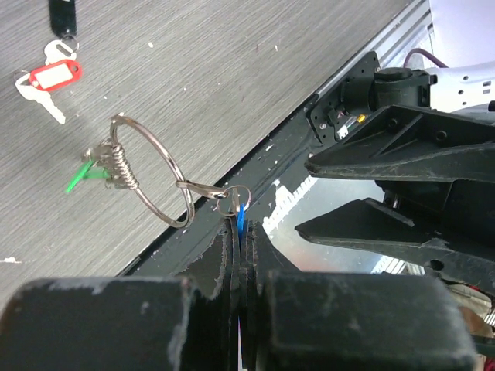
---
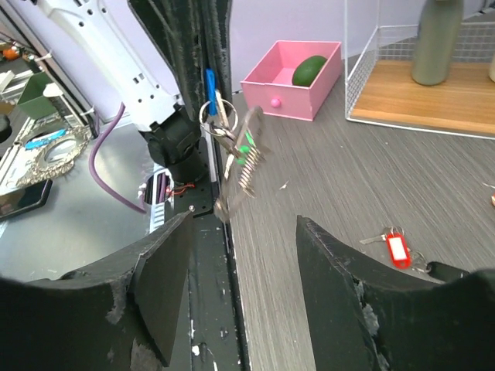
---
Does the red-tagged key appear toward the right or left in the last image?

right

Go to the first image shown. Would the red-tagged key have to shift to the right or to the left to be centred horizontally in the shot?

right

